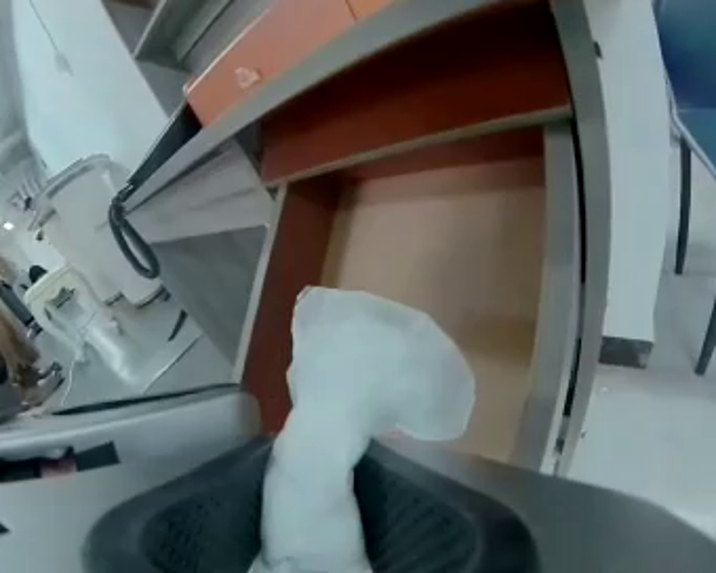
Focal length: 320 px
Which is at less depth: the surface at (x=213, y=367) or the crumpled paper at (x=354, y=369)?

The crumpled paper at (x=354, y=369)

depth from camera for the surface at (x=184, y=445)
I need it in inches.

3.8 in

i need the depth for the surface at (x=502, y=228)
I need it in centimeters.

18.9 cm

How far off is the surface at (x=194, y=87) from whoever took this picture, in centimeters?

29.6 cm

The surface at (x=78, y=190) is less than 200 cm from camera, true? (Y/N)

Y

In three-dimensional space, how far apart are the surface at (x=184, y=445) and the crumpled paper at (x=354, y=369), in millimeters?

68 mm

